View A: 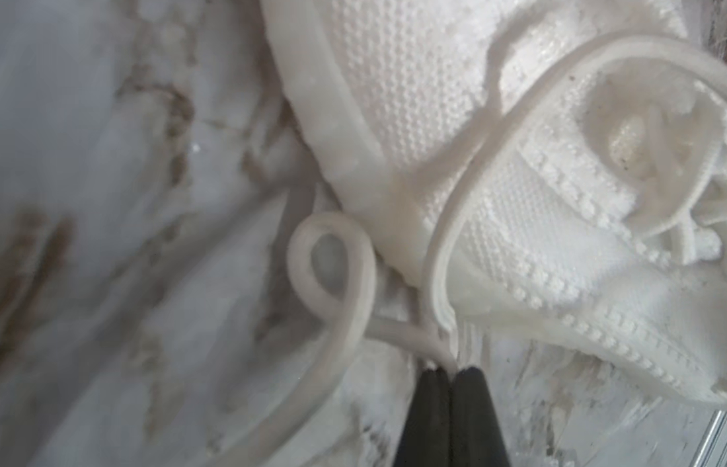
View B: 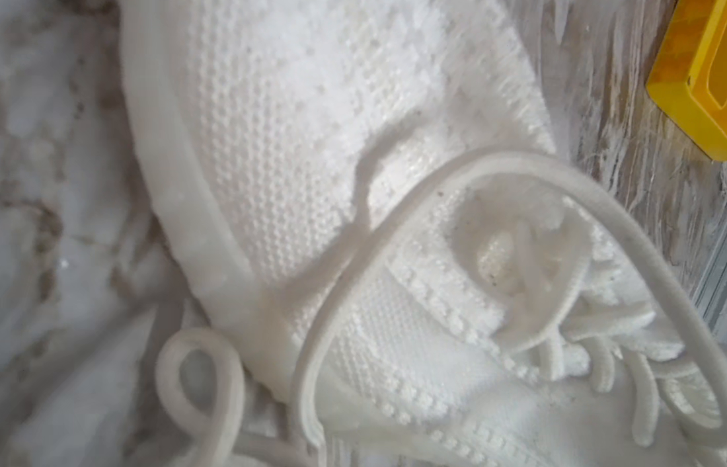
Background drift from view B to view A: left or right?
Right.
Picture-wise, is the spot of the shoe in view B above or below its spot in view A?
Below.
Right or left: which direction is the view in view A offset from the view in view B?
Left.
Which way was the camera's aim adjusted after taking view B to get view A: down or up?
Down.
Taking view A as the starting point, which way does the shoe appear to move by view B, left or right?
Left.
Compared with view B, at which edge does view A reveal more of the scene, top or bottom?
Bottom.
